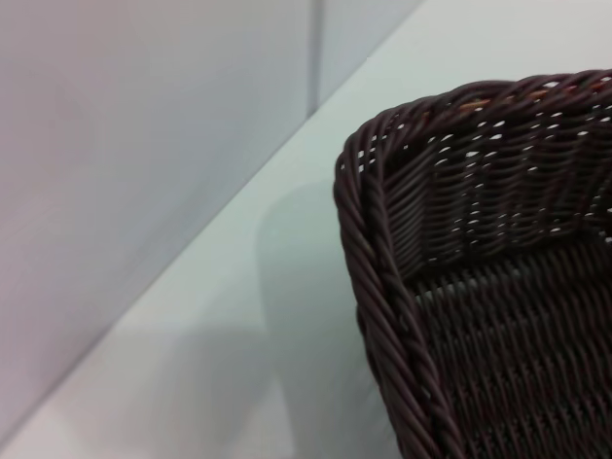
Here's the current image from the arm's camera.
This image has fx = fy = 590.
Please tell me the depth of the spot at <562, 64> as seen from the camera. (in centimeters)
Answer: The camera is 43.6 cm from the spot at <562, 64>.
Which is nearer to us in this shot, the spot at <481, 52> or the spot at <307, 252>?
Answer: The closer one is the spot at <307, 252>.
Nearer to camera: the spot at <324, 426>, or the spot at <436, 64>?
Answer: Going with the spot at <324, 426>.
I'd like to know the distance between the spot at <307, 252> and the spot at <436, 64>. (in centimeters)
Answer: My estimate is 17.3 cm.
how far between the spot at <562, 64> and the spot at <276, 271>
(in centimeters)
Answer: The distance is about 26.0 cm.
